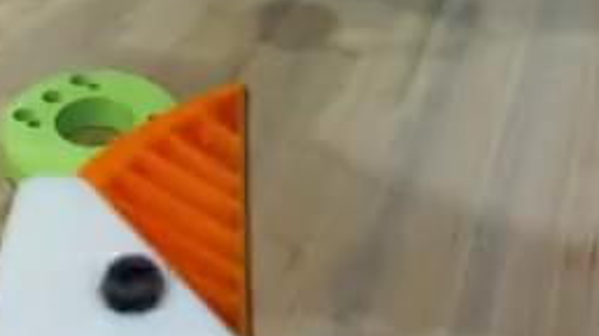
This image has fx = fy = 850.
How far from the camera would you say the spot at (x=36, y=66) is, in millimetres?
I'd estimate 464 millimetres.
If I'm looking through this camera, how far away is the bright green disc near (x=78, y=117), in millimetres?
Approximately 416 millimetres.
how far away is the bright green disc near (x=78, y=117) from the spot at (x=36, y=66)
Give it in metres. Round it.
It comes to 0.07 metres.
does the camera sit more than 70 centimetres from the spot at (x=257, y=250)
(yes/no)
no
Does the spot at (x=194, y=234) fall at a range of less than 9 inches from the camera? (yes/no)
yes
